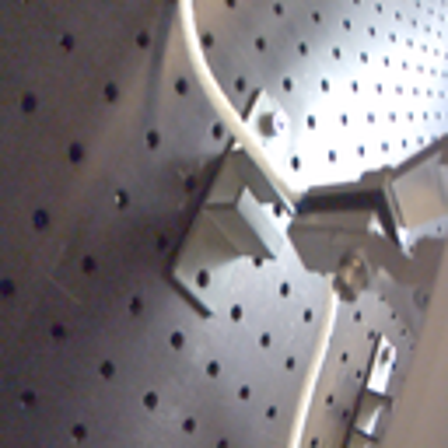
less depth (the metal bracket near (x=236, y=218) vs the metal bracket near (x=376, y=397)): The metal bracket near (x=236, y=218)
